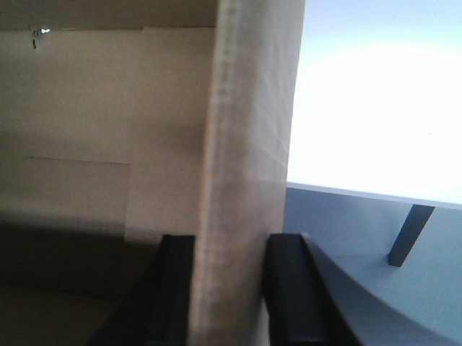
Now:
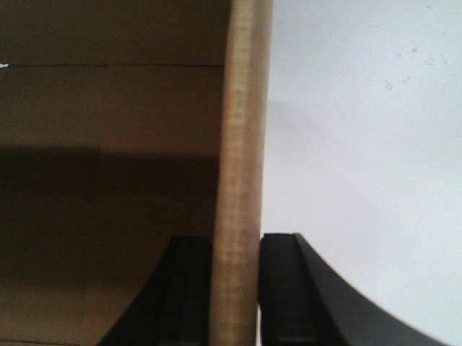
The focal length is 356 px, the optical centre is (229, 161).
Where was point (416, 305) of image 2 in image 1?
[403, 199]
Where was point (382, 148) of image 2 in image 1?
[379, 100]
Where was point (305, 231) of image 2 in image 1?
[324, 152]
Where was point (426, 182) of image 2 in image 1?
[411, 121]
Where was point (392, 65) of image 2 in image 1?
[386, 49]
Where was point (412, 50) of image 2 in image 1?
[400, 39]
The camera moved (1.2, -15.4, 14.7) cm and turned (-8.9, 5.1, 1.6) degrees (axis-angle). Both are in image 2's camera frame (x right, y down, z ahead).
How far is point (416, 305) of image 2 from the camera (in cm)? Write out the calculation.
Same point in image 1: (403, 199)
Lens distortion: small
Corrected for the turn = (403, 199) rotated by (8.9, -5.1, -1.6) degrees = (365, 139)
Shift in y = 139 - 305 = -166 px
Pixels from centre = 139 - 161 = -22 px
Depth = (focal length * move down - pixels from centre * move ahead) / shift = (356 * (-15.4) - (-22) * 14.7) / (-166) = (-5482.4 - (-323.4)) / (-166) = -5159 / (-166) = 31.1 cm
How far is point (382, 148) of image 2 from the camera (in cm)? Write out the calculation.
Same point in image 1: (379, 100)
Lens distortion: small
Corrected for the turn = (379, 100) rotated by (8.9, -5.1, -1.6) degrees = (346, 40)
Shift in y = 40 - 148 = -108 px
Pixels from centre = 40 - 161 = -121 px
Depth = (focal length * move down - pixels from centre * move ahead) / shift = (356 * (-15.4) - (-121) * 14.7) / (-108) = (-5482.4 - (-1778.7)) / (-108) = -3703.7 / (-108) = 34.3 cm
